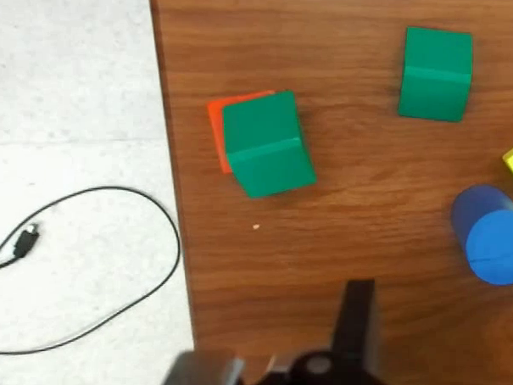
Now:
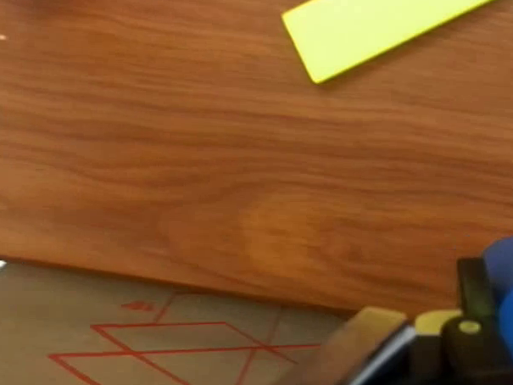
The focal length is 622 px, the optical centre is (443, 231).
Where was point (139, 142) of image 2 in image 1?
[384, 288]
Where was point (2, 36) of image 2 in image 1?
[256, 226]
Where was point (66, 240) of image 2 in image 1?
out of view
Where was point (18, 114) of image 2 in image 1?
[276, 289]
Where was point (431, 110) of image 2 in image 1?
out of view
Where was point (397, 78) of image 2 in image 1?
out of view
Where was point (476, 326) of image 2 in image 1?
on the gripper
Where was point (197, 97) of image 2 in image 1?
[430, 240]
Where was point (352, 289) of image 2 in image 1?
out of view
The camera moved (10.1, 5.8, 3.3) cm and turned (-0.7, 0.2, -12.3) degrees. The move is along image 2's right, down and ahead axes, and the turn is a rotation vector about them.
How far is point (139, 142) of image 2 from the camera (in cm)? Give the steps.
Same point in image 1: (384, 288)
Lens distortion: small
With the camera's turn undone = (384, 288) rotated by (0.7, -0.2, 12.3) degrees = (372, 266)
Parallax in x = 372 - 139 = 233 px
Pixels from centre = 372 - 443 = -71 px
Depth = (focal length * move right - pixels from centre * move ahead) / parallax = (622 * 10.1 - (-71) * 3.3) / 233 = (6282.2 - (-234.3)) / 233 = 6516.5 / 233 = 28.0 cm
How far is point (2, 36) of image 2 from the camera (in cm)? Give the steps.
Same point in image 1: (256, 226)
Lens distortion: small
With the camera's turn undone = (256, 226) rotated by (0.7, -0.2, 12.3) degrees = (260, 178)
Parallax in x = 260 - 2 = 258 px
Pixels from centre = 260 - 443 = -183 px
Depth = (focal length * move right - pixels from centre * move ahead) / parallax = (622 * 10.1 - (-183) * 3.3) / 258 = (6282.2 - (-603.9)) / 258 = 6886.1 / 258 = 26.7 cm
